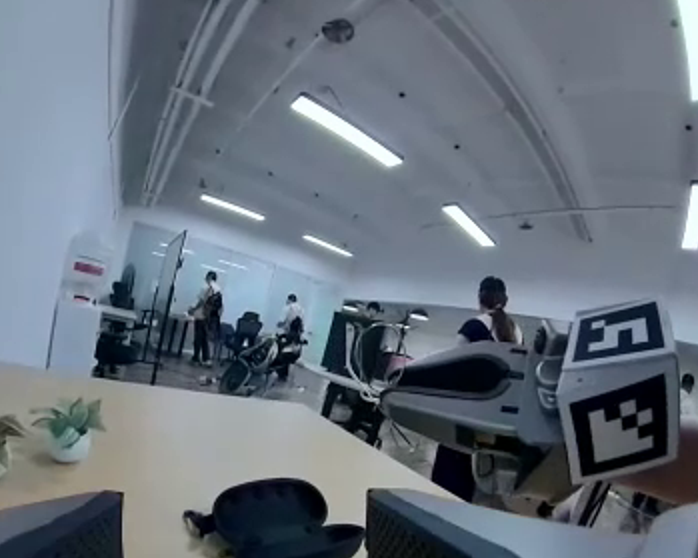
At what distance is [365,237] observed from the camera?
6.408 metres

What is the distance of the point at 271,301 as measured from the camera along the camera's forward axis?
16.883 feet

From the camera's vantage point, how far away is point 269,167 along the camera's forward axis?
4.785 m

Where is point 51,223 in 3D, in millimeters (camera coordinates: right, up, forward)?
(-1351, 352, 985)

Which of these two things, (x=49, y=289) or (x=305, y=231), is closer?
(x=49, y=289)

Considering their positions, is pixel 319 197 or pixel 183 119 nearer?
pixel 183 119

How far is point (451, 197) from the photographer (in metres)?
4.874

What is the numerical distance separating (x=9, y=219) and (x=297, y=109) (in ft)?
7.849

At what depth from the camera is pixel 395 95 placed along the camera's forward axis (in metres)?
3.214

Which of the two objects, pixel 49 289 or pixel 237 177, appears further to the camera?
pixel 237 177

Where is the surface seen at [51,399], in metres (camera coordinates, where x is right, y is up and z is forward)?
(-0.555, -0.212, 0.353)

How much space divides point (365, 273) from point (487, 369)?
578.2 cm

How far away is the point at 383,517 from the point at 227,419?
658 mm

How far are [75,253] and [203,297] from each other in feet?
10.007

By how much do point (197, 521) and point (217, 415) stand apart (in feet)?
1.378

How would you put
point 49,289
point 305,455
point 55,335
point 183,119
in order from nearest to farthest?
point 305,455 < point 49,289 < point 55,335 < point 183,119

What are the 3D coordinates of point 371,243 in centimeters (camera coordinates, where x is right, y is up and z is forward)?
(45.4, 73.5, 644.4)

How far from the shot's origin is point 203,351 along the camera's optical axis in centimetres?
419.0

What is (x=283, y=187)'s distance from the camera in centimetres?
536.0

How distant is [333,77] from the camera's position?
304.7 centimetres

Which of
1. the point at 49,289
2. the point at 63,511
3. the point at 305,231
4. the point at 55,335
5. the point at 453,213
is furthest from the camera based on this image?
the point at 305,231

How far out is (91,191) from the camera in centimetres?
173.5

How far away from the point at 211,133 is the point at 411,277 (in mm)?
4018
